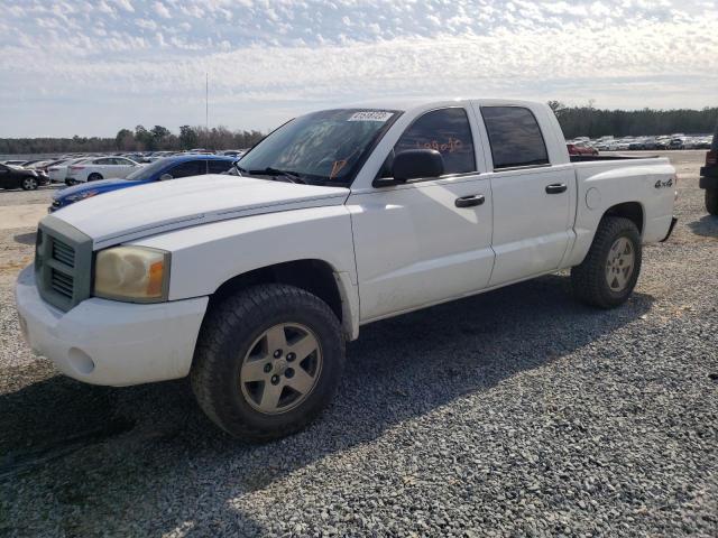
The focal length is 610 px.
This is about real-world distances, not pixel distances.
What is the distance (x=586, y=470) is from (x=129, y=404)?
261 centimetres

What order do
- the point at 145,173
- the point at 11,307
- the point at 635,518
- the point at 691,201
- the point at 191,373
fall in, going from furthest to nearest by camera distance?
the point at 691,201 > the point at 145,173 > the point at 11,307 > the point at 191,373 > the point at 635,518

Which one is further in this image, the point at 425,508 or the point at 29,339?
the point at 29,339

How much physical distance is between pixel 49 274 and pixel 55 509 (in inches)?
47.6

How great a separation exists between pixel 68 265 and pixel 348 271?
1.46m

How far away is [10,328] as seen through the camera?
5.08 m

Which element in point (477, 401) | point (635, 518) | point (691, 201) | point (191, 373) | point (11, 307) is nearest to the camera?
point (635, 518)

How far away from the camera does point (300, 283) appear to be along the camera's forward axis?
363cm

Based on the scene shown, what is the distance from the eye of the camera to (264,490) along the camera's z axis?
2805mm

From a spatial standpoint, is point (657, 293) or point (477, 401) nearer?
point (477, 401)

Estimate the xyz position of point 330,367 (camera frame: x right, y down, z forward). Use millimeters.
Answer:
(-158, 543, 3371)

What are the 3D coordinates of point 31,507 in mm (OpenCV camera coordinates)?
(-1439, 1049, 2680)

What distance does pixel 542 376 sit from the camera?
13.1 ft

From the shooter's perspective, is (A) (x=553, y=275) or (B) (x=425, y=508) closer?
(B) (x=425, y=508)

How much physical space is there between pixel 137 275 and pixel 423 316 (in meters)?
3.03

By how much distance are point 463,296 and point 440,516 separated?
1925mm

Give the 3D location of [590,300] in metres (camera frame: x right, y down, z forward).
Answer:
(2.02, 0.28, 5.32)

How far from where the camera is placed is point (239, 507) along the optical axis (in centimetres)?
267

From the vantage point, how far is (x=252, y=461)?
3.07 metres

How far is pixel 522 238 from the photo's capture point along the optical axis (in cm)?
445

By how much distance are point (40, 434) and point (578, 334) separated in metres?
3.78

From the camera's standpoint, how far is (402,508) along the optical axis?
104 inches

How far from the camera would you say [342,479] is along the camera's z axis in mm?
2869
